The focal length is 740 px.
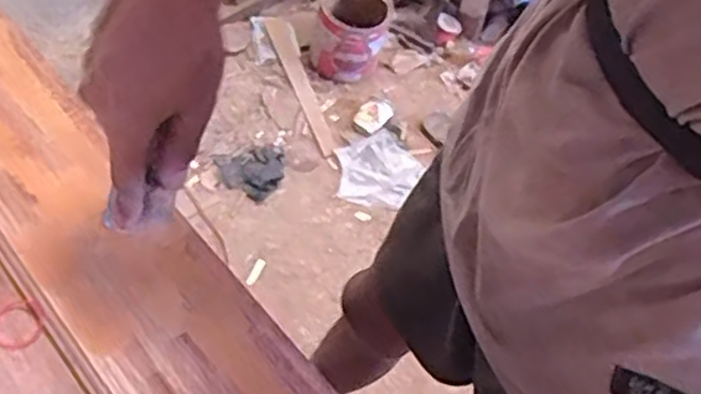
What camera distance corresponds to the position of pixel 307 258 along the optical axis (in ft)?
5.080

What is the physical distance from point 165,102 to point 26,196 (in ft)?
0.562

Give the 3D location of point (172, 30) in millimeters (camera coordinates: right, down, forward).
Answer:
(-91, -85, 369)

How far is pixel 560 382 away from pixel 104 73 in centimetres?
34.9

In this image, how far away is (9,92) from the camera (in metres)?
0.553

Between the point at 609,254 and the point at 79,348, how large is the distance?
312 mm

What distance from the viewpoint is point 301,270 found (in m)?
1.528

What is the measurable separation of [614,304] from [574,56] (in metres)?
0.149

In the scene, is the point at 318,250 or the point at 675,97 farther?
the point at 318,250

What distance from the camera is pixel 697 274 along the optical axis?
39.1 cm

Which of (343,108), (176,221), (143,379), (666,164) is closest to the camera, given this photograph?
(666,164)

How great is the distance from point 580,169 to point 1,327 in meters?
0.359

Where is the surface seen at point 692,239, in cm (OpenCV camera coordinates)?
(17.3, 2.1, 38.1)

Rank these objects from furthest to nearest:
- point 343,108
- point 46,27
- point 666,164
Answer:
point 46,27 > point 343,108 > point 666,164

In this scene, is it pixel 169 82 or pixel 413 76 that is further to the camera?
pixel 413 76

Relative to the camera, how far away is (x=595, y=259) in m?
0.410

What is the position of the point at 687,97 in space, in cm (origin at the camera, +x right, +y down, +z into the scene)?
(14.7, -4.4, 32.8)

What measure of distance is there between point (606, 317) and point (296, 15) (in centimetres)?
163.6

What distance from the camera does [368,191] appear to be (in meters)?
1.664

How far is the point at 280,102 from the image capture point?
1787 mm

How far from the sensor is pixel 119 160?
0.404 m

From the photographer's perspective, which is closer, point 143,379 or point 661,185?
point 661,185

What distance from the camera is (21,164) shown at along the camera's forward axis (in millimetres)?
513
